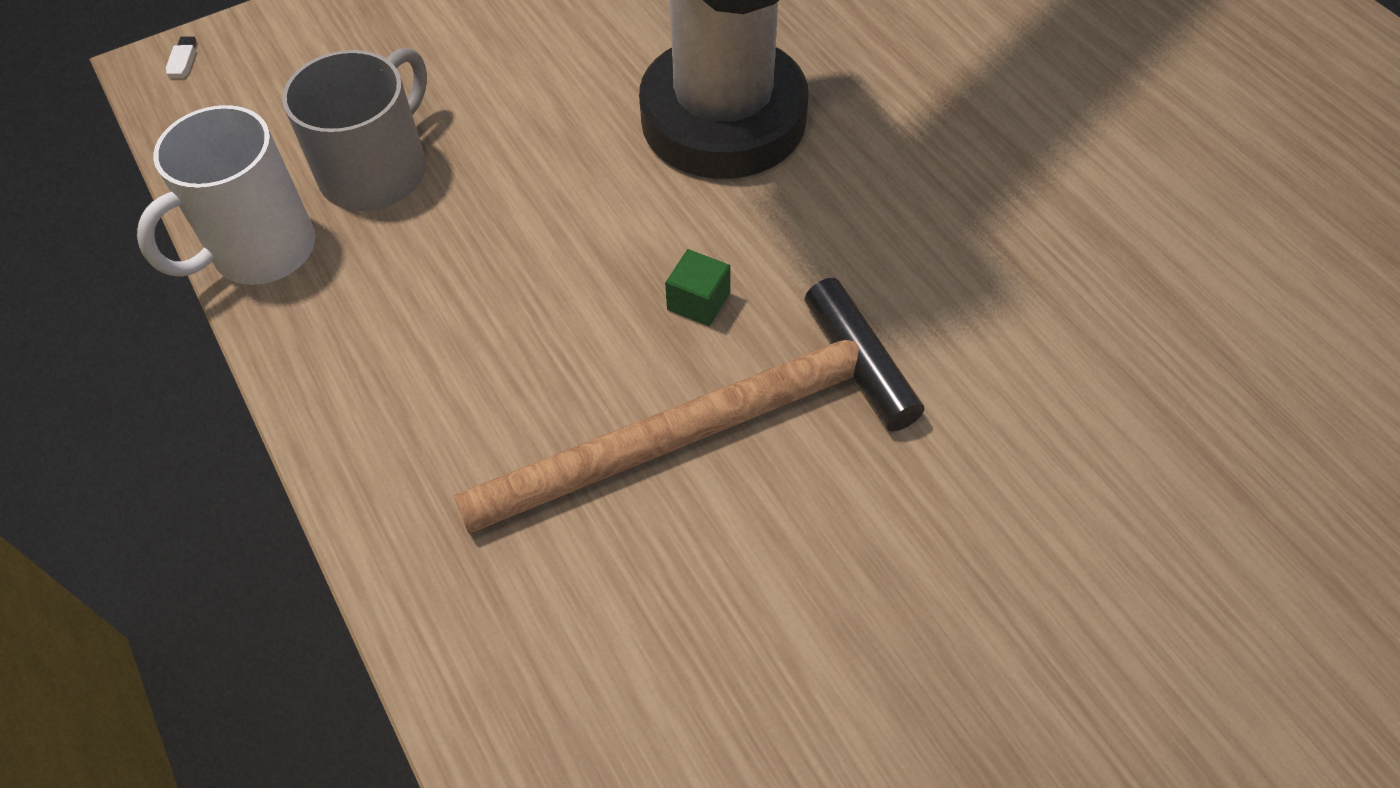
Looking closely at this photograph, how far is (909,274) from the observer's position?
779 mm

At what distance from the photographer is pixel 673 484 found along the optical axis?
2.274 ft

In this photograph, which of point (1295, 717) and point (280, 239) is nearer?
point (1295, 717)

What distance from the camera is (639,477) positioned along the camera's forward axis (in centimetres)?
69.6

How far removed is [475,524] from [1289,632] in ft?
1.540

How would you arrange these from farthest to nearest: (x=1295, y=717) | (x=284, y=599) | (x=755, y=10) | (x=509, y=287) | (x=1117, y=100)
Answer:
(x=284, y=599) → (x=1117, y=100) → (x=509, y=287) → (x=755, y=10) → (x=1295, y=717)

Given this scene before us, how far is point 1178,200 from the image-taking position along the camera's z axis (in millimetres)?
812

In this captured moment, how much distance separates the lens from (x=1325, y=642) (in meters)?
0.632

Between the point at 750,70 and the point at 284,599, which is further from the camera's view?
the point at 284,599

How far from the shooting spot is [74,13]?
2264 millimetres

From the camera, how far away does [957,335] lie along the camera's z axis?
0.750 metres

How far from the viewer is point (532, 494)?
66.8 cm

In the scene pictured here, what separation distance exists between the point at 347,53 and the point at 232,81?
15.9 centimetres

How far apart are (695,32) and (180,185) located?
1.130 ft

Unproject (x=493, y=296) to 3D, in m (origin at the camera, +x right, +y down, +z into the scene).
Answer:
(-0.142, -0.067, 0.775)

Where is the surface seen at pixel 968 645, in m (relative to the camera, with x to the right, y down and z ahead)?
(0.151, 0.142, 0.634)

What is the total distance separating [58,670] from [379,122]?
84.0cm
